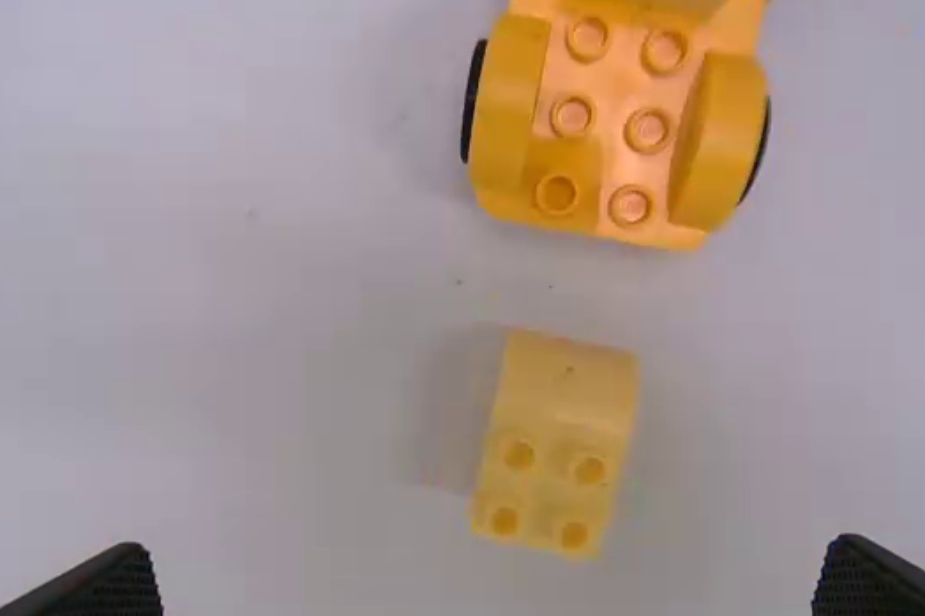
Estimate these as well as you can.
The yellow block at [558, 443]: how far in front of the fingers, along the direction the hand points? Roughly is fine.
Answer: 5cm.
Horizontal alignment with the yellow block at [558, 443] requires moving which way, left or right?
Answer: Right.
